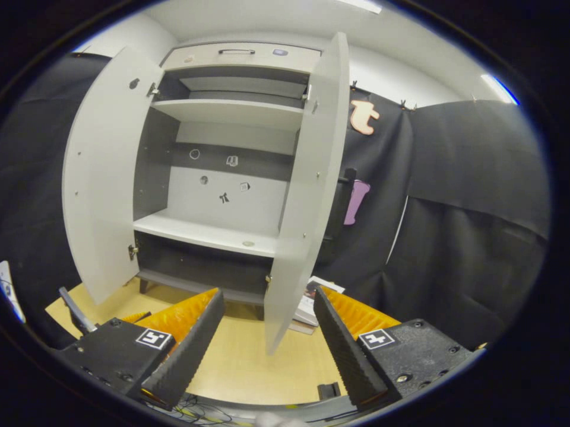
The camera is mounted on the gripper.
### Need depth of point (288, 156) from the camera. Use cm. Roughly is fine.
69 cm.

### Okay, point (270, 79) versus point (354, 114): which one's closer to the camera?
Point (270, 79).

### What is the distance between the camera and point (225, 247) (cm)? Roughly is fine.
52 cm.

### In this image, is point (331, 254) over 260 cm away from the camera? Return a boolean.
False

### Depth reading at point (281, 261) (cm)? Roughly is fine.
44 cm.

